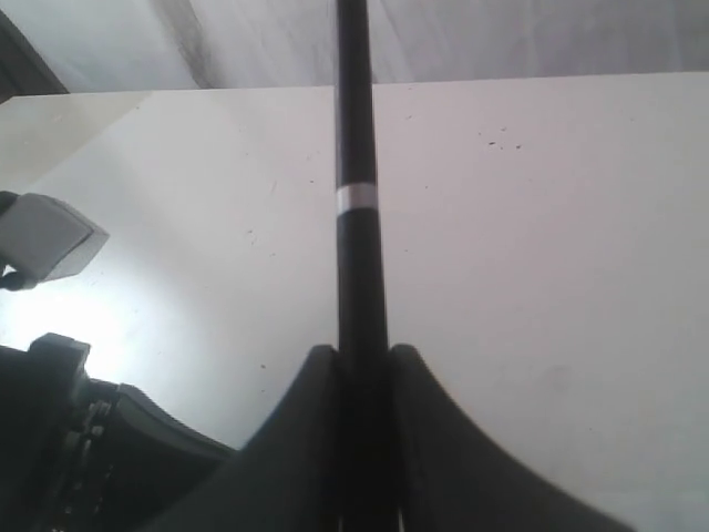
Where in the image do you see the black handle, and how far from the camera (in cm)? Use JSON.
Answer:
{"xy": [357, 166], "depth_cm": 13.6}

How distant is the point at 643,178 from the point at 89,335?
1.238 ft

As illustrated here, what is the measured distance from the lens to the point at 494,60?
53.8 cm

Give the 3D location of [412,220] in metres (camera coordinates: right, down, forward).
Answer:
(0.037, -0.014, 0.341)

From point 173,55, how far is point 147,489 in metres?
1.043

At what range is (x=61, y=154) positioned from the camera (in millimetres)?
858

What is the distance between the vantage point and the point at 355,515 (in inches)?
3.69

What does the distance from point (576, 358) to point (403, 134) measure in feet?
0.811

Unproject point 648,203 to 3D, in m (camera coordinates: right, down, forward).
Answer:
(0.146, -0.019, 0.272)

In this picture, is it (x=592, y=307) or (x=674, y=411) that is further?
(x=592, y=307)

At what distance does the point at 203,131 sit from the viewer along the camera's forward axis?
2.117 feet

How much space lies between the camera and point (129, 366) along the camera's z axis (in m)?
0.354

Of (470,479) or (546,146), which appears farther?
(546,146)

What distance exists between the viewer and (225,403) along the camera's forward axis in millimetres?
293

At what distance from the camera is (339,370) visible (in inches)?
4.21

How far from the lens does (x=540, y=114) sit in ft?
1.217

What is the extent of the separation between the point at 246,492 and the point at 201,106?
0.711m

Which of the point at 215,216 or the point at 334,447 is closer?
the point at 334,447
